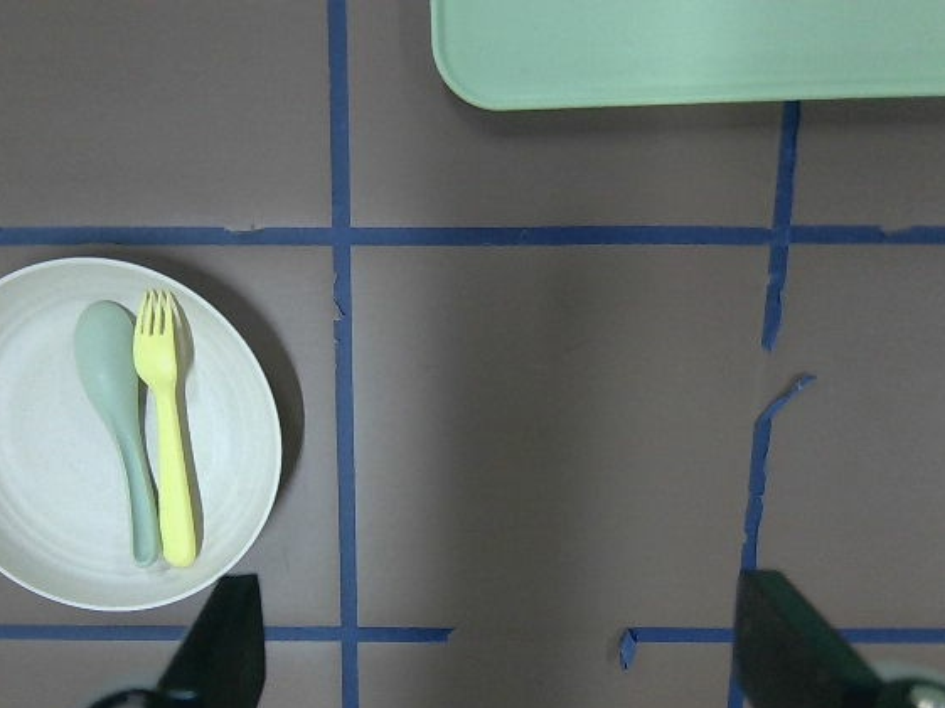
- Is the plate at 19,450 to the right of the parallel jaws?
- No.
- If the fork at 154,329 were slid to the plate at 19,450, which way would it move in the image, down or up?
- Down.
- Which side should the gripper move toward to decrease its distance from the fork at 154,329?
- Left.
